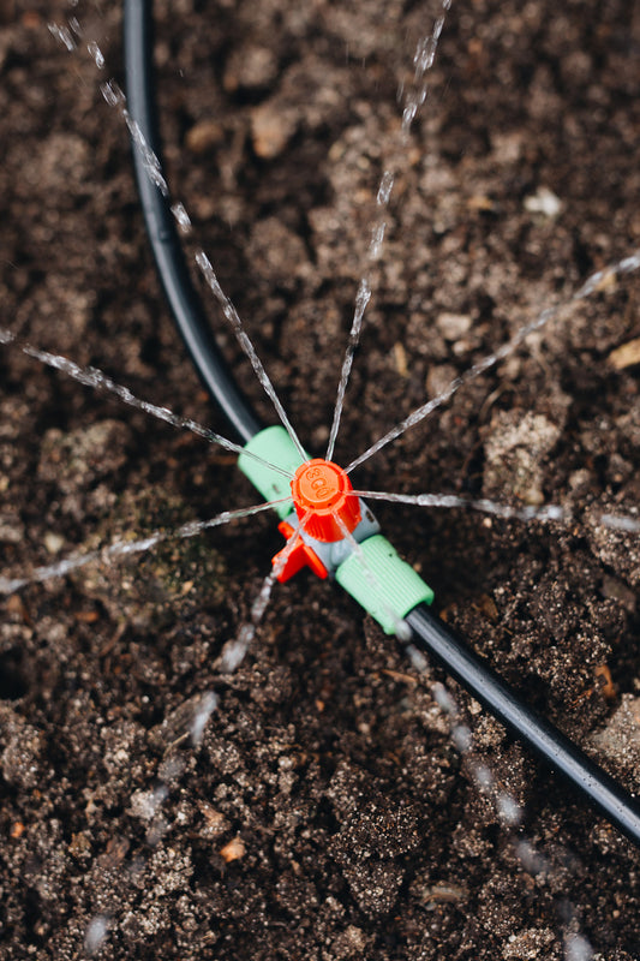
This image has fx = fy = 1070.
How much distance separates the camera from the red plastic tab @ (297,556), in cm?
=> 32
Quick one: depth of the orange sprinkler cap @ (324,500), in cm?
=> 29
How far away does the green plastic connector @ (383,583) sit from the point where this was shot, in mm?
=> 309
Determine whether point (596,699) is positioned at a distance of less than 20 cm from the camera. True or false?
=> false
